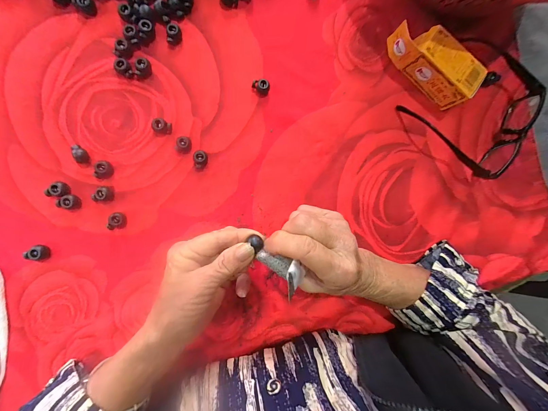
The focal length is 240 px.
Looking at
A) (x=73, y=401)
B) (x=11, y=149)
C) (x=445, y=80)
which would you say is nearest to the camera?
(x=73, y=401)

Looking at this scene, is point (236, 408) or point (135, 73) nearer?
point (236, 408)

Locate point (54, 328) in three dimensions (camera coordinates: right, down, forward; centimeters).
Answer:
(-22.8, 12.7, 24.6)

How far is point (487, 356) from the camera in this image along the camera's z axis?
206mm

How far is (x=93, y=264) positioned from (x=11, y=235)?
0.262ft

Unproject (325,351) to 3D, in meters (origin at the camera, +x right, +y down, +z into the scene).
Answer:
(0.051, 0.145, 0.235)

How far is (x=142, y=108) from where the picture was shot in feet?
0.842

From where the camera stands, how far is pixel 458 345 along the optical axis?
23.0 cm

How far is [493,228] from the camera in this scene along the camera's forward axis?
1.029 ft

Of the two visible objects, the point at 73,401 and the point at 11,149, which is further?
the point at 11,149

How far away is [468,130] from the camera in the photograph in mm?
311

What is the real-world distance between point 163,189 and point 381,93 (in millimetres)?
284

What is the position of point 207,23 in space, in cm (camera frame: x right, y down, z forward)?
(-7.4, -20.0, 26.1)

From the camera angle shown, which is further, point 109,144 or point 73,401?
point 109,144

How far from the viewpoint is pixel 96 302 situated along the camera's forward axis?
254 millimetres

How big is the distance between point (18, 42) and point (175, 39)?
151 mm

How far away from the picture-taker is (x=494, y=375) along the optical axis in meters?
0.192

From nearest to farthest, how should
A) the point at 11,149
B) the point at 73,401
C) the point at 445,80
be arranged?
1. the point at 73,401
2. the point at 11,149
3. the point at 445,80

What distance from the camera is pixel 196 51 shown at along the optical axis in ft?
0.857

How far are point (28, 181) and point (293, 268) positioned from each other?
0.920 ft

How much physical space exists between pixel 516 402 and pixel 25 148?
48.1 centimetres

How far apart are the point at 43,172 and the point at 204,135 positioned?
16.6cm

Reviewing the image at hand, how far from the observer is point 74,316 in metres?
0.250
